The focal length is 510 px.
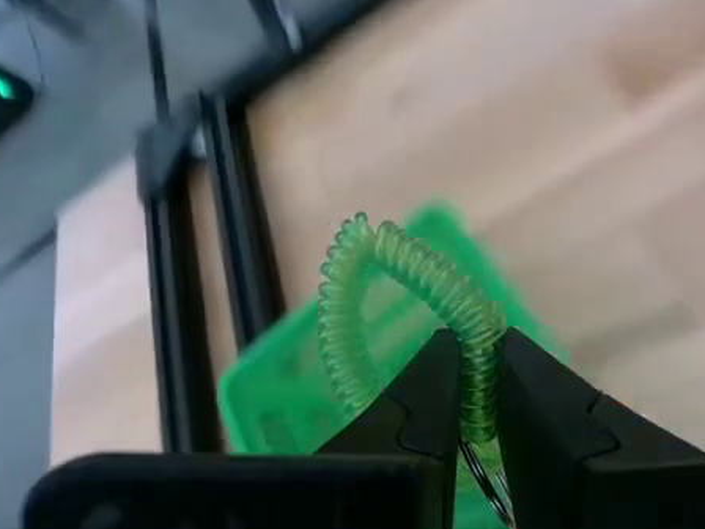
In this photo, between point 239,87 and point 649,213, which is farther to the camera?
point 239,87

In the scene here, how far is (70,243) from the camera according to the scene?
1.338 ft

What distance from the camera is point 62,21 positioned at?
2.852 metres

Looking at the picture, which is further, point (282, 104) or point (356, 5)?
point (282, 104)

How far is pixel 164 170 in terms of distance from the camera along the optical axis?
337 mm

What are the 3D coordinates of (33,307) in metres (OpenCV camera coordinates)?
(-1.152, 0.157, 1.988)

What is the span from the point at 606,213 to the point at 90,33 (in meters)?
3.026

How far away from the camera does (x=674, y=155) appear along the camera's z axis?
0.190 metres

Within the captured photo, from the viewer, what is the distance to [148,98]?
2149 mm

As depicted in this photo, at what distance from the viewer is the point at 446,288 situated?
104mm

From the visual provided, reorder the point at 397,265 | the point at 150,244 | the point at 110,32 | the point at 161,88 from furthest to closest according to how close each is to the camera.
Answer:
1. the point at 110,32
2. the point at 161,88
3. the point at 150,244
4. the point at 397,265

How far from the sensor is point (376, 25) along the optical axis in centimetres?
30.8

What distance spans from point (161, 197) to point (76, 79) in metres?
2.655

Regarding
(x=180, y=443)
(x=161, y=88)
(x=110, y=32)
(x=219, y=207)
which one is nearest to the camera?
(x=180, y=443)

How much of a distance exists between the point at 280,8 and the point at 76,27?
9.833 ft

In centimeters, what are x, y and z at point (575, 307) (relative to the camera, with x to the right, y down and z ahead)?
(8.8, 1.7, 19.3)

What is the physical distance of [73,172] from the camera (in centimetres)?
226.3

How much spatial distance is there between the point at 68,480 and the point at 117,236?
36.2cm

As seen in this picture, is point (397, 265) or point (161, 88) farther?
point (161, 88)

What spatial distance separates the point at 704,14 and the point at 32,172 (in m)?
2.787

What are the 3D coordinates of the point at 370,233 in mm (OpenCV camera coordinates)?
(4, -7, 116)

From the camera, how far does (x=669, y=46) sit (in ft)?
0.672

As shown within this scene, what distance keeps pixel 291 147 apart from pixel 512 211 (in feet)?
0.486
